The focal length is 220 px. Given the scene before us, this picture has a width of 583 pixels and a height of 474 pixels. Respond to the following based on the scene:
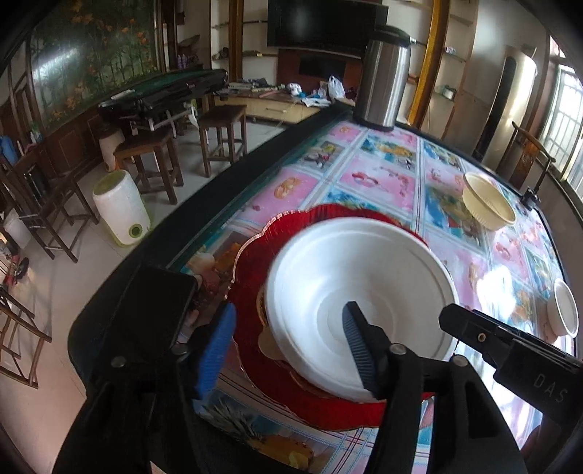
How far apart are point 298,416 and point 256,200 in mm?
242

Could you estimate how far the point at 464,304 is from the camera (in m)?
0.207

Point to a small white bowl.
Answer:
(565,310)

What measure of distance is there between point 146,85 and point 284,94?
1420mm

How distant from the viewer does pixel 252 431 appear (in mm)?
129

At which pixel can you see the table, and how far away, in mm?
(383, 171), 363 mm

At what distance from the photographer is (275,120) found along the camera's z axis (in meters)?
2.108

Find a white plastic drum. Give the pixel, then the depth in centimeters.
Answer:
[120, 208], 95.4 centimeters

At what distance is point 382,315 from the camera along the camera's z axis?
7.09 inches

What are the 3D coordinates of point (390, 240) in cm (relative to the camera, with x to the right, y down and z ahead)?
(8.7, -0.6, 18.1)

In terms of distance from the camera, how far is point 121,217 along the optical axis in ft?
3.236

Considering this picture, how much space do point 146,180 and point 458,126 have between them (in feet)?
9.259

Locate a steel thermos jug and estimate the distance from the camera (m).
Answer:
(383, 84), 0.418 m

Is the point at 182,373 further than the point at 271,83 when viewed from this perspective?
No

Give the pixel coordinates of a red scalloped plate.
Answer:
(292, 233)

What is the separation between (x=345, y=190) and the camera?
1.029 ft

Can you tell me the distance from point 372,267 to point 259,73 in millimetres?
2909

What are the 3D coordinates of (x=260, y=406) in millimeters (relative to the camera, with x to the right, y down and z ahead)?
(-23, 124, 143)

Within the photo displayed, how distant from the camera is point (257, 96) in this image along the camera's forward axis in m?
1.964

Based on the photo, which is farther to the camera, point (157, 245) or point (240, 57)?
point (240, 57)

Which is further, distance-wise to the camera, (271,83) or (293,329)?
(271,83)

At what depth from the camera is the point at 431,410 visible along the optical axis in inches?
5.30
